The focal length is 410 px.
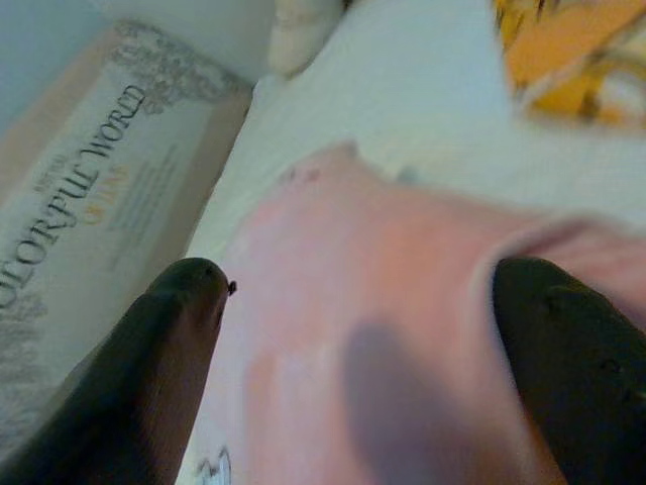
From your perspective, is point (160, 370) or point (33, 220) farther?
point (33, 220)

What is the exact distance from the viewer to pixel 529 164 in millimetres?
338

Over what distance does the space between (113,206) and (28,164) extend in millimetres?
189

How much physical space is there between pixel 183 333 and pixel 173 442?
0.060ft

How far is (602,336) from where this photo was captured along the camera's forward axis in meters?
0.067

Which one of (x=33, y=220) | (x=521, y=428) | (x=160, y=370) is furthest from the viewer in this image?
(x=33, y=220)

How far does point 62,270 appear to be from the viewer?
85.1 cm

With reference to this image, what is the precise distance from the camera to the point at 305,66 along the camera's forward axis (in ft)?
3.400

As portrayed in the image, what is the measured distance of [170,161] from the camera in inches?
42.24

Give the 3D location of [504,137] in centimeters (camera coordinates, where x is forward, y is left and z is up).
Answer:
(37.6, -16.7, 9.3)

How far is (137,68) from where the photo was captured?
1.124m

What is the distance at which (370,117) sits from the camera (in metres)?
0.618

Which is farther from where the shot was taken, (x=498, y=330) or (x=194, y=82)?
(x=194, y=82)

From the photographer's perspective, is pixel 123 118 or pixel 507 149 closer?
pixel 507 149

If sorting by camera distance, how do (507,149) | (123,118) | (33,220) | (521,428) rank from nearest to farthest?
1. (521,428)
2. (507,149)
3. (33,220)
4. (123,118)

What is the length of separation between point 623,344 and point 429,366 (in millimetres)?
45

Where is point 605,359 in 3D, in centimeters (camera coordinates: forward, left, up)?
(6.5, -4.5, -1.9)

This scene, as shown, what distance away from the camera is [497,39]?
0.470 meters

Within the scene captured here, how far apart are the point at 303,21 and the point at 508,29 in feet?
2.146

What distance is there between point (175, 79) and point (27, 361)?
2.687 ft

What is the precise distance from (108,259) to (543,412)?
0.971m

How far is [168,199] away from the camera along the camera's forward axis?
3.370 ft

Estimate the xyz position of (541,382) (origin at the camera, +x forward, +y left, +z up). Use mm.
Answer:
(80, -43, -28)
